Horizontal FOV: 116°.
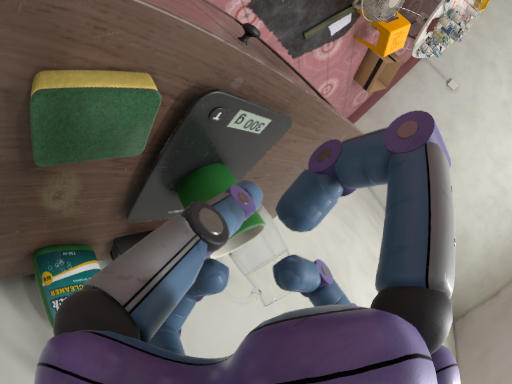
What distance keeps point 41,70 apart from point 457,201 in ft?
9.39

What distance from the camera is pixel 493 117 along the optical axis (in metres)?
1.67

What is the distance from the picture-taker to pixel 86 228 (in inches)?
11.40

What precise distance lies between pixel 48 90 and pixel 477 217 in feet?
9.63

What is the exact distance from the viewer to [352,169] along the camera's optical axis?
96mm

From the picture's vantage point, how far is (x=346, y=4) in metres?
1.15

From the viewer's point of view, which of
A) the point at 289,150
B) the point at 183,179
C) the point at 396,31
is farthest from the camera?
the point at 396,31

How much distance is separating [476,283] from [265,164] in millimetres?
2862

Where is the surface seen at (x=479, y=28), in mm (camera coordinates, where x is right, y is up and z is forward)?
(2442, 1786, 1562)

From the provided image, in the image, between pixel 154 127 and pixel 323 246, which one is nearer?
pixel 154 127

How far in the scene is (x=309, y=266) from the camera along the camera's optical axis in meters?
0.14

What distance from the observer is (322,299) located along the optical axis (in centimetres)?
14.9

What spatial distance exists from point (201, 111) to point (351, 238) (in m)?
1.26

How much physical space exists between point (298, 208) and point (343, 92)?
2299 mm

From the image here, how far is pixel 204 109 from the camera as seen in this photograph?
0.22 meters

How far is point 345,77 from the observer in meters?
1.87

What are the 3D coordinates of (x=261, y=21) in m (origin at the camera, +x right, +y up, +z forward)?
(0.027, 0.825, 1.033)

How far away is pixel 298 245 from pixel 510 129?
2613 mm

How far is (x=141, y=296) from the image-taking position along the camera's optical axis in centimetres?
5.6

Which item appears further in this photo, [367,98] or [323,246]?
[367,98]

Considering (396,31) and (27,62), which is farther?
(396,31)

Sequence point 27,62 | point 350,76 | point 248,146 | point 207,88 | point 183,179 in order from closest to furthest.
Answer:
point 27,62 → point 207,88 → point 183,179 → point 248,146 → point 350,76

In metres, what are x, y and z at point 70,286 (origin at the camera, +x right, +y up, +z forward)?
(-0.240, -0.122, 0.250)
